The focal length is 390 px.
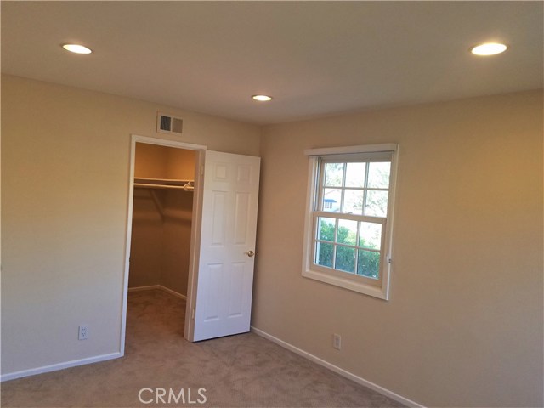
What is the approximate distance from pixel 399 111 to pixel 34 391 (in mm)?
3487

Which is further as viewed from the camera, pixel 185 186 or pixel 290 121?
pixel 185 186

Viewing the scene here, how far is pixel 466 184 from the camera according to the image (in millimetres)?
2709

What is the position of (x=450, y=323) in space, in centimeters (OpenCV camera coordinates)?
(127, 85, 276)

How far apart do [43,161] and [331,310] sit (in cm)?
274

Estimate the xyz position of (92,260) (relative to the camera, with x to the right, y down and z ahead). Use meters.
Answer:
(-1.54, 0.48, 3.31)

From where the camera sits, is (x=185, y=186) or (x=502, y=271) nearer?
(x=502, y=271)

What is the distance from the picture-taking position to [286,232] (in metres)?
4.05

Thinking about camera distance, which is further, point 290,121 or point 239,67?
point 290,121

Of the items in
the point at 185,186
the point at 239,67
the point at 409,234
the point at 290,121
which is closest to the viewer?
the point at 239,67

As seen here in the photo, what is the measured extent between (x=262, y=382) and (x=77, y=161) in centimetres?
238

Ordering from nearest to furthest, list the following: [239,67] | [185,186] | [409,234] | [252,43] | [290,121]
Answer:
[252,43] < [239,67] < [409,234] < [290,121] < [185,186]

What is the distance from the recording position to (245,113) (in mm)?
3768

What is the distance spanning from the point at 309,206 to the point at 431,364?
170 centimetres

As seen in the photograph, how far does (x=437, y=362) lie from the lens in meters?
2.81

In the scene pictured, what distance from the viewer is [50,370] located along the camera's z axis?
123 inches

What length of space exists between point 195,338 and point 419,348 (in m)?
2.16

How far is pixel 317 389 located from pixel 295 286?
104 centimetres

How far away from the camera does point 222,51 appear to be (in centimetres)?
211

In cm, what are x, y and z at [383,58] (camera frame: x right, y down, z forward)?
(61, -79, 209)

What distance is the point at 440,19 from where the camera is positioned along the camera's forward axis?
1607mm

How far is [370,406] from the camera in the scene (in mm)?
2916

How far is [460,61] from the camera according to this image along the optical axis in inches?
81.2
